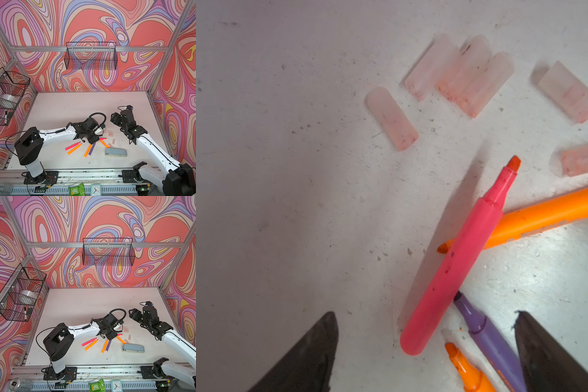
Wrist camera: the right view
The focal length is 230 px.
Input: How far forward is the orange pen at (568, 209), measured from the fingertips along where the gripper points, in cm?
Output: 5.0 cm.
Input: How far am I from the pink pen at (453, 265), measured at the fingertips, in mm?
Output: 40 mm.
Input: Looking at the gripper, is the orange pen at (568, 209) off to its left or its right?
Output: Right.
